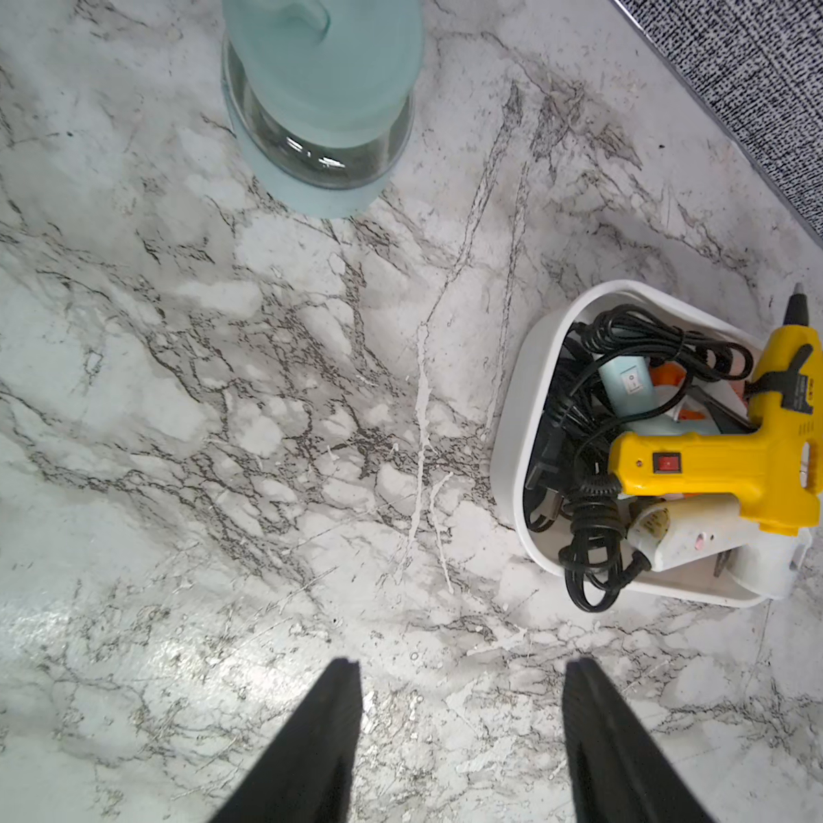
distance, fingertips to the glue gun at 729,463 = 193 mm
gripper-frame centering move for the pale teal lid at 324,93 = 44 mm left / 110 mm up
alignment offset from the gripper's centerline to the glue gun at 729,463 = 136 mm right / 33 mm down
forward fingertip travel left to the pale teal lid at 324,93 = 123 mm
